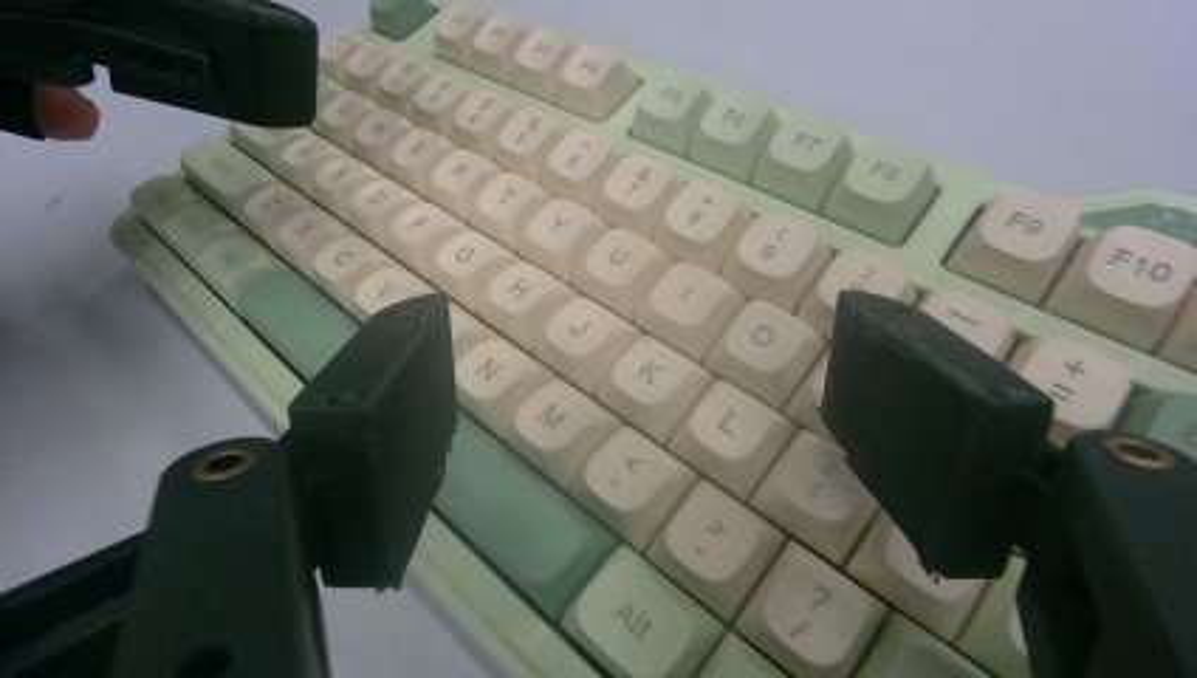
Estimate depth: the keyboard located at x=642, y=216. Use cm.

Roughly 14.4 centimeters from the viewpoint.

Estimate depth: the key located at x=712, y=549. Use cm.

Roughly 10.2 centimeters from the viewpoint.

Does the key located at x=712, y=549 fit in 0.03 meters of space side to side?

yes

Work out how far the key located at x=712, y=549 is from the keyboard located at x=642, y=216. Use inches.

Roughly 3.0 inches in a straight line.

